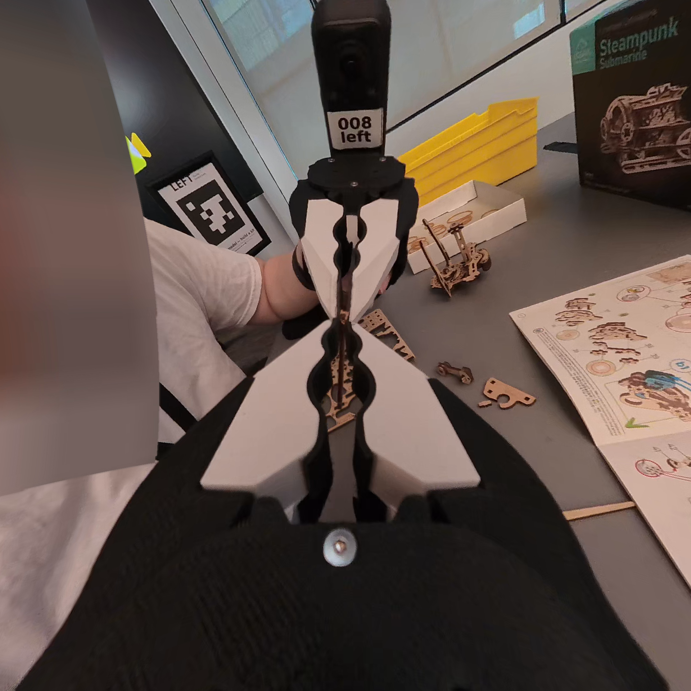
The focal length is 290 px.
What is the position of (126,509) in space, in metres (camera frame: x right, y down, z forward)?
(-0.045, 0.034, 0.060)

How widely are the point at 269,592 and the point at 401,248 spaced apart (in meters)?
0.203

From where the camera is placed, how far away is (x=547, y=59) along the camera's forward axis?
7.106 ft

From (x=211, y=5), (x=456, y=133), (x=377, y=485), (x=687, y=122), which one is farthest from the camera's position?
(x=211, y=5)

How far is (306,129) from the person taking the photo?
249.7cm

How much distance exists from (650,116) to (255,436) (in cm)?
43.9

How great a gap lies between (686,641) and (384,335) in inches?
11.62

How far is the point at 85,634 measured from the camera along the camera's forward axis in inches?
1.73

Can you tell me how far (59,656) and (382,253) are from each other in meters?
0.175

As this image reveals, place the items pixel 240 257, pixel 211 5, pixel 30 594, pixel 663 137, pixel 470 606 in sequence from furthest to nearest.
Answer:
pixel 211 5, pixel 240 257, pixel 663 137, pixel 30 594, pixel 470 606

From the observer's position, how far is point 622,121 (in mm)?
302

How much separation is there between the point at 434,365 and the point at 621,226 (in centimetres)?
25.3

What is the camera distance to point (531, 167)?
524mm

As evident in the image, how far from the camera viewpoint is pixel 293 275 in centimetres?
41.7

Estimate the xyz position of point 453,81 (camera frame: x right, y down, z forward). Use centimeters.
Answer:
(86.0, -209.9, 230.5)

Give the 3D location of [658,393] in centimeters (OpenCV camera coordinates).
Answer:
(18.7, 2.9, 17.4)

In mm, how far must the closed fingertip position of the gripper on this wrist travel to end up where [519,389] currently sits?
167

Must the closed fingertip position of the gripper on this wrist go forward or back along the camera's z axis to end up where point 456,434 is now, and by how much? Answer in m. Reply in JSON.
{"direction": "back", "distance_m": 0.078}

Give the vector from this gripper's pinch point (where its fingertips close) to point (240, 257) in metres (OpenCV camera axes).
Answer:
(-0.154, -0.118, 0.278)

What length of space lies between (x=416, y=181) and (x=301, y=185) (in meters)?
0.402

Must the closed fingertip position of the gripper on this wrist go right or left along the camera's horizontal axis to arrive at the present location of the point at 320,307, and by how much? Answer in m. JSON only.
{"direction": "left", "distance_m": 0.040}

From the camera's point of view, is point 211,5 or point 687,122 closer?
point 687,122

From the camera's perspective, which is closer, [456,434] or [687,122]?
[456,434]

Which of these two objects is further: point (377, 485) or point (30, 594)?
point (30, 594)

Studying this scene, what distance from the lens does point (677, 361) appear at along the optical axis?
178 mm

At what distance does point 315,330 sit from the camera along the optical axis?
120mm

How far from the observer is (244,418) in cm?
8.0
